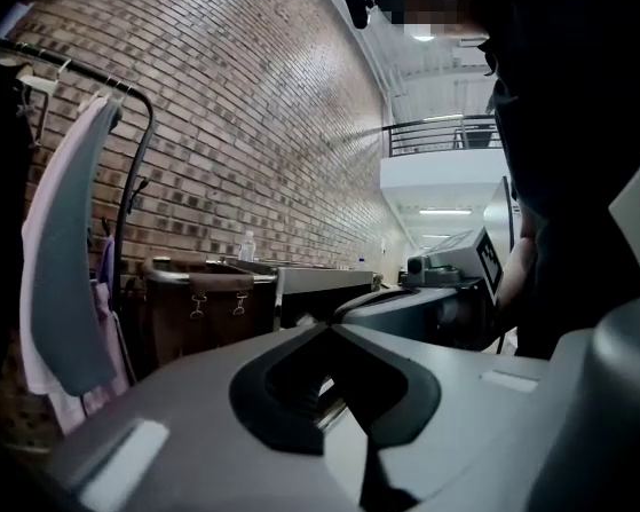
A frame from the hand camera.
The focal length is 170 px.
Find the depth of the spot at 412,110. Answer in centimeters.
313.1 centimeters.
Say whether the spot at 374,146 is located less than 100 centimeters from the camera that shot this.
No.
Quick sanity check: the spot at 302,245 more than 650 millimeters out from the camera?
Yes.
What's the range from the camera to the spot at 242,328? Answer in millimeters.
431 millimeters.
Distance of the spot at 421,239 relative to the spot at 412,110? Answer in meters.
3.761 meters.
